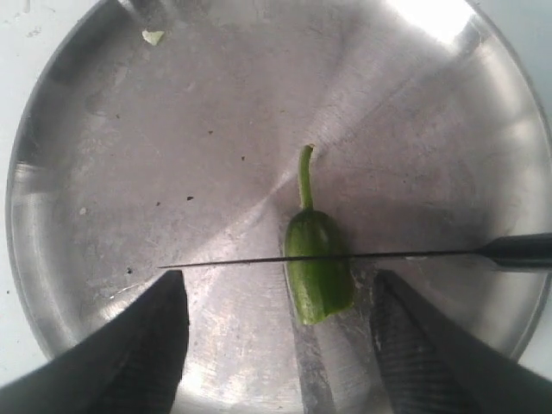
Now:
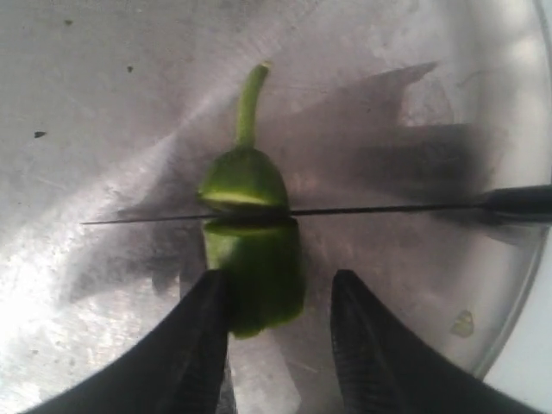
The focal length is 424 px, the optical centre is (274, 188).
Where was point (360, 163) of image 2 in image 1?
[397, 220]
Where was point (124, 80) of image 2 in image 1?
[239, 165]
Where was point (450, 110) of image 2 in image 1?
[473, 182]
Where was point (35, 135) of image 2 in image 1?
[187, 199]
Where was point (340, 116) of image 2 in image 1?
[382, 187]
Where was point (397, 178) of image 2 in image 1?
[427, 233]
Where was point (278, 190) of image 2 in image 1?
[329, 237]
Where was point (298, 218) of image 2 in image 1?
[349, 259]
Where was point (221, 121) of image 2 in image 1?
[297, 190]
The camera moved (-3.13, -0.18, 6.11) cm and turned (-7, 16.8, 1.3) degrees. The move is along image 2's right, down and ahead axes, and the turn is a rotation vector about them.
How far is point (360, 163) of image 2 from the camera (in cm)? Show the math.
In image 1: (397, 220)
Lens distortion: small
With the camera's turn undone = (397, 220) rotated by (7, -16.8, -1.3) degrees = (269, 166)
Parallax in x = 269 − 360 = -91 px
Pixels from centre = 269 − 274 = -5 px
Depth = (focal length × move right − pixels from centre × move ahead) ÷ parallax = (424 × (-3.13) − (-5) × 6.11) ÷ (-91) = (-1327.12 − (-30.55)) ÷ (-91) = -1296.57 ÷ (-91) = 14.2 cm
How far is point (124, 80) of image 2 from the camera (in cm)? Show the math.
In image 1: (239, 165)
Lens distortion: small
With the camera's turn undone = (239, 165) rotated by (7, -16.8, -1.3) degrees = (104, 111)
Parallax in y = 111 − 80 = 31 px
Pixels from centre = 111 − 188 = -77 px
Depth = (focal length × move down − pixels from centre × move ahead) ÷ parallax = (424 × (-0.18) − (-77) × 6.11) ÷ 31 = (-76.32 − (-470.47)) ÷ 31 = 394.15 ÷ 31 = 12.7 cm
